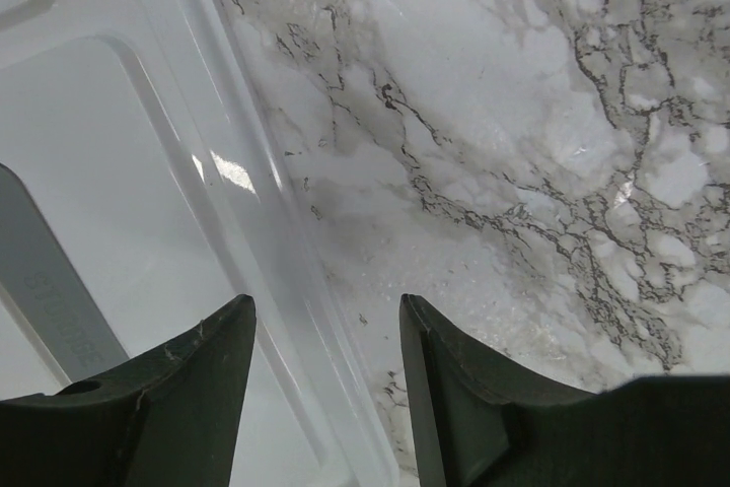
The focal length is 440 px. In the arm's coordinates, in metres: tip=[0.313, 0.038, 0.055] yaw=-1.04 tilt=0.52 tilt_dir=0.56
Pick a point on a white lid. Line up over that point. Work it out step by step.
White lid: at (88, 91)
Going straight down, the gripper lands at: (334, 259)
Error right in the image ≈ -0.086 m
Error up in the image ≈ 0.068 m
Image right, in the arm's axes = (cos(yaw), sin(yaw)) = (cos(-1.04), sin(-1.04)) = (0.506, -0.862)
Image up, in the arm's axes = (-sin(yaw), cos(yaw)) = (0.862, 0.506)
Move = error right · image right + error up · image up = -0.086 · (0.506, -0.862) + 0.068 · (0.862, 0.506) = (0.015, 0.109) m
New position = tip + move = (0.313, 0.038) + (0.015, 0.109) = (0.328, 0.147) m
Length of the move = √(0.015² + 0.109²) = 0.110 m
Lined up to begin with (within 0.02 m)? 0.110 ≥ 0.02, so no
